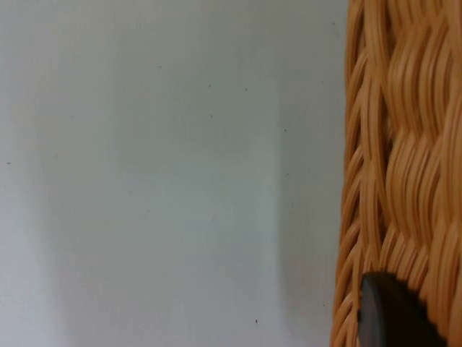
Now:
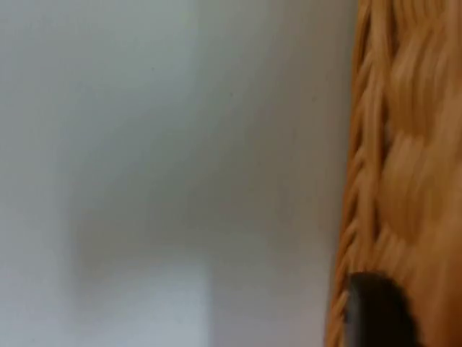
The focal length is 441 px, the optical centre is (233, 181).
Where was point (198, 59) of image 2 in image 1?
out of view
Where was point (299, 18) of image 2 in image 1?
out of view
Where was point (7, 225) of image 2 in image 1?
out of view
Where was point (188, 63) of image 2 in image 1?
out of view
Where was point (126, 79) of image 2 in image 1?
out of view
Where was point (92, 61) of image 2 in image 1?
out of view
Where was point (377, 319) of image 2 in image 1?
on the gripper
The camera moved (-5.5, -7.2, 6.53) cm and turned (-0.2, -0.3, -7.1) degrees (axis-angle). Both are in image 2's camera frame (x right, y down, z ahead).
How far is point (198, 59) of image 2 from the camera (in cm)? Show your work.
Match in image 1: out of view, so can't triangulate
Depth by eye ≈ 11.8 cm
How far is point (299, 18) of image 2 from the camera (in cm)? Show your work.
Match in image 1: out of view, so can't triangulate
Depth by eye ≈ 12.8 cm
